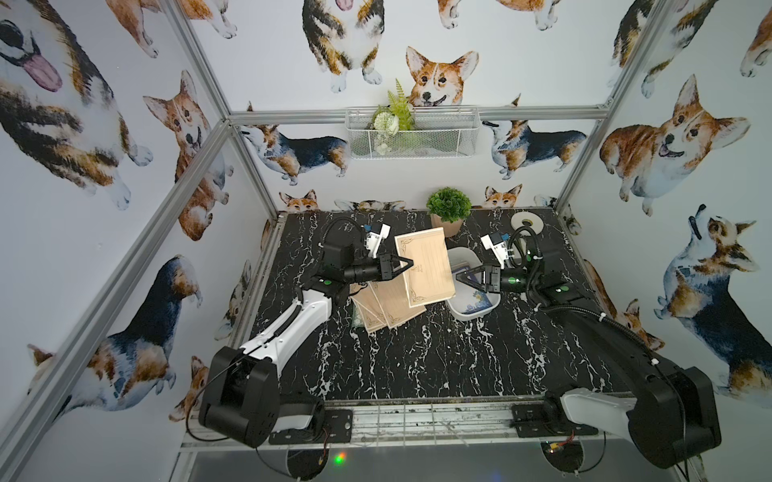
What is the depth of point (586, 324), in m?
0.537
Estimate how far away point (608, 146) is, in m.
0.989
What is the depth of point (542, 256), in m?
0.620
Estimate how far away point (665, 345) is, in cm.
79.0
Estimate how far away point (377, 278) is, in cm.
70.9
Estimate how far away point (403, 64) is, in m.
0.852
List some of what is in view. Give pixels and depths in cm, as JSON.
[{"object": "artificial fern and flower", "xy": [389, 119], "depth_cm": 83.1}]
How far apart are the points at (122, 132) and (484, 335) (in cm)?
98.9
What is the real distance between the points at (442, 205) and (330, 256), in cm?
49.8
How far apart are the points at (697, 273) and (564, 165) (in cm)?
56.0
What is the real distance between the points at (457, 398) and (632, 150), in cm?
87.5
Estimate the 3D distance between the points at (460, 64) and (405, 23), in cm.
18.5
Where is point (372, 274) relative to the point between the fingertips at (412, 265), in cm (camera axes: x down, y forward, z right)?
1.5, -6.5, -9.5
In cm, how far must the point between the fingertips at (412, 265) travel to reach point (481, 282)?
18.0
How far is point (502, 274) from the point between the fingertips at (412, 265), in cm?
21.9
